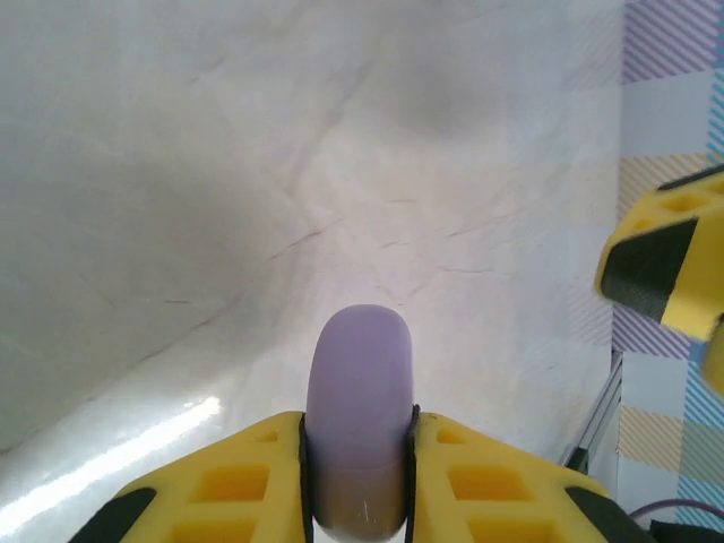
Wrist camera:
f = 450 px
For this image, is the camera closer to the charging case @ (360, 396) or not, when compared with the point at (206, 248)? Yes.
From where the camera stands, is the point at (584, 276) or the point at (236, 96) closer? point at (236, 96)
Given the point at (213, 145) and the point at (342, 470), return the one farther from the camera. point at (213, 145)
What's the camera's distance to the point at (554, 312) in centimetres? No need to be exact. 36
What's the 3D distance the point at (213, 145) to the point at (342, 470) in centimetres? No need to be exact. 9
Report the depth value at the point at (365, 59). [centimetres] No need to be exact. 16
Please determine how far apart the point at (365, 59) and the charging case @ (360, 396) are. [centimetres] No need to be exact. 13
